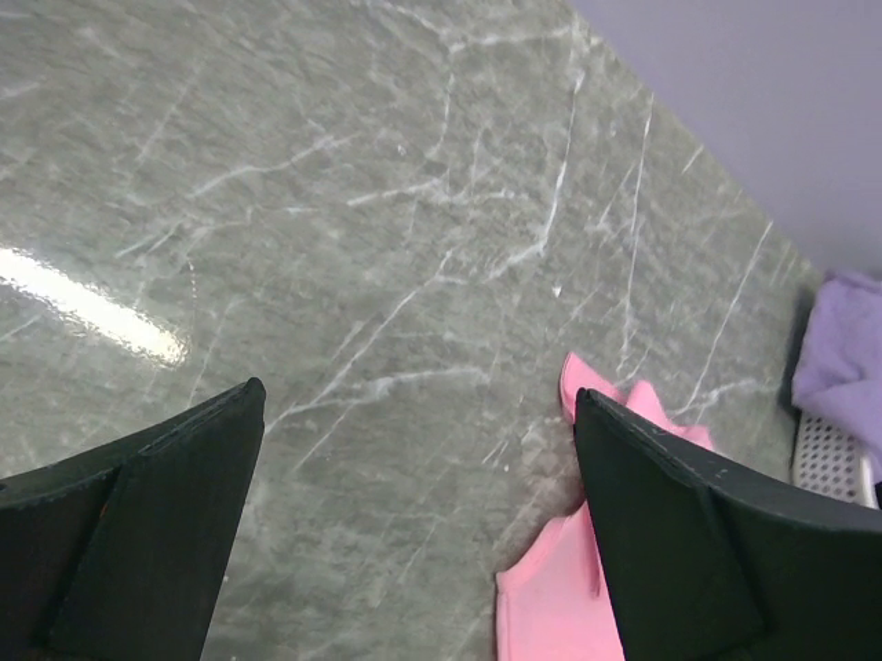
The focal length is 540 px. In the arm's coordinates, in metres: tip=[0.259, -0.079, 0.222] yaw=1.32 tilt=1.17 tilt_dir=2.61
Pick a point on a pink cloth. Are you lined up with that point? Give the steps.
Pink cloth: pixel (553, 602)
Going straight down, the gripper lands at: (238, 422)
Error right in the picture ≈ 0.229 m
Error up in the picture ≈ -0.125 m
Picture right, in the arm's axes = (cos(yaw), sin(yaw)) = (cos(1.32), sin(1.32)) = (0.248, 0.969)
Picture up, in the arm's axes = (-sin(yaw), cos(yaw)) = (-0.969, 0.248)
Move = error right * picture right + error up * picture up = 0.229 * (0.248, 0.969) + (-0.125) * (-0.969, 0.248) = (0.178, 0.191) m
New position = tip + move = (0.259, -0.079) + (0.178, 0.191) = (0.437, 0.112) m
Distance to move = sqrt(0.178^2 + 0.191^2) = 0.261 m
Lined up (within 0.02 m)? 0.261 >= 0.02, so no
